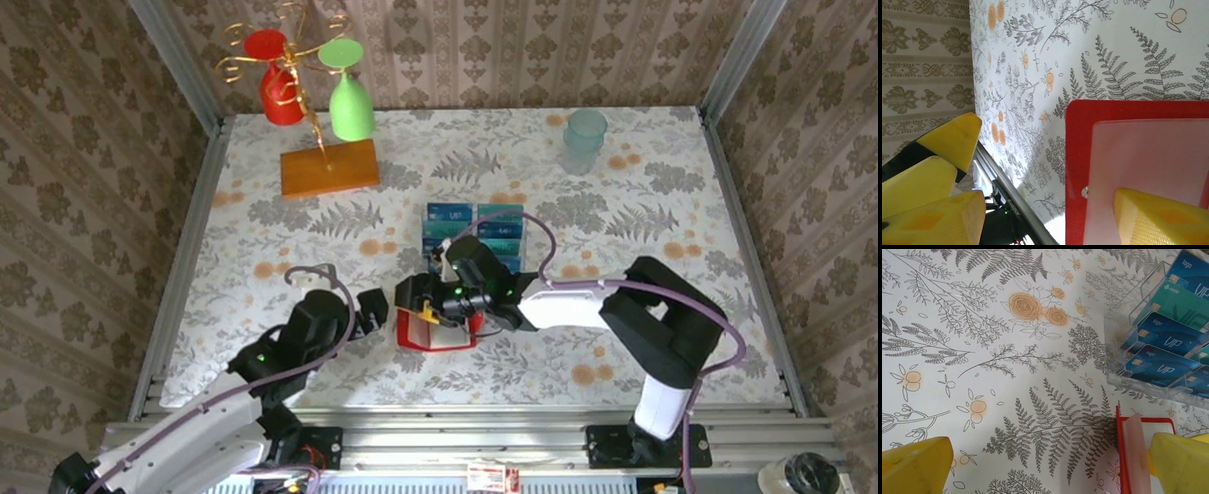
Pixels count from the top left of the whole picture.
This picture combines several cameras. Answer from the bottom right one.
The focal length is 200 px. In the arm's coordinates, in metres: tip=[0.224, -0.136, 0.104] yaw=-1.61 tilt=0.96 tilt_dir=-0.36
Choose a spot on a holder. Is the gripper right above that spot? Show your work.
Holder: pixel (1122, 453)
Where the gripper would land: (1006, 453)
Error right in the image ~ 0.101 m
Error up in the image ~ 0.000 m
Image right, in the arm's axes = (cos(yaw), sin(yaw)) = (cos(-1.61), sin(-1.61)) = (-0.039, -0.999)
Image up, in the arm's axes = (-sin(yaw), cos(yaw)) = (0.999, -0.039)
Move = error right * image right + error up * image up = 0.101 * (-0.039, -0.999) + 0.000 * (0.999, -0.039) = (-0.004, -0.101) m
Goal = tip + move = (0.224, -0.136) + (-0.004, -0.101) = (0.220, -0.237) m
Distance to move = sqrt((-0.004)**2 + (-0.101)**2) = 0.101 m
Lined up (within 0.02 m)? 0.101 >= 0.02, so no
